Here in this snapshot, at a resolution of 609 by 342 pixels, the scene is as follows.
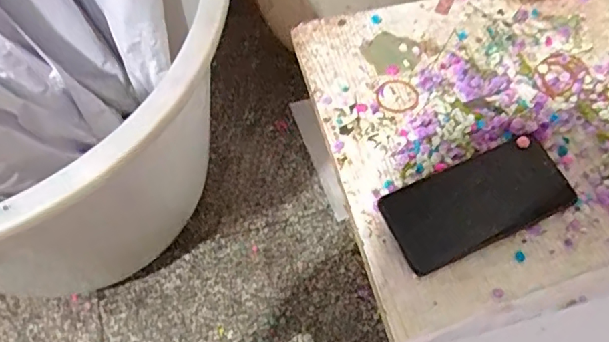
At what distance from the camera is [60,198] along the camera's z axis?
51.7 centimetres

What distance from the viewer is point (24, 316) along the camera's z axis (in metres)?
1.028

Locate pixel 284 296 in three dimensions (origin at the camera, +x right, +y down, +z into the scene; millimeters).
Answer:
(-41, 252, 1050)

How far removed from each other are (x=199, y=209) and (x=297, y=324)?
32.5cm

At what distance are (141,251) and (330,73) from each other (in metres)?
0.585

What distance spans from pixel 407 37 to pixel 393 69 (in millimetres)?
53

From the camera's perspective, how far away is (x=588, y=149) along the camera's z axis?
49.8 centimetres

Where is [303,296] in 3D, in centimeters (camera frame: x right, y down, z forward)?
(-0.2, 25.4, 105.3)

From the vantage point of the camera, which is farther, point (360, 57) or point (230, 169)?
point (230, 169)

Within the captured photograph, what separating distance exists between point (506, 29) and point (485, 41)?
3.3 centimetres

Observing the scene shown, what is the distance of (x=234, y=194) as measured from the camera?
1.163m

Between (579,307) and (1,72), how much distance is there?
73.1cm

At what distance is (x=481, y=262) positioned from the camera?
1.454 feet

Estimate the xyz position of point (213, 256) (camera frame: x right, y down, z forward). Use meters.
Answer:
(-0.190, 0.178, 1.089)

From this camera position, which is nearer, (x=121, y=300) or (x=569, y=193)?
(x=569, y=193)

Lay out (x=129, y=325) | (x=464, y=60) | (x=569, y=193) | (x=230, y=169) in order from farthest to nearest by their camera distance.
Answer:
(x=230, y=169) → (x=129, y=325) → (x=464, y=60) → (x=569, y=193)

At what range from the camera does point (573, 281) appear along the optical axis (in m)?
0.435

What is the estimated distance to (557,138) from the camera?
19.81 inches

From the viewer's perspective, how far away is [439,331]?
41.4 cm

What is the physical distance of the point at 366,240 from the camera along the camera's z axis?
1.484 feet

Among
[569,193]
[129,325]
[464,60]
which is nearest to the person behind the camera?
[569,193]

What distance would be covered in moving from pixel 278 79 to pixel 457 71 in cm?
81.3
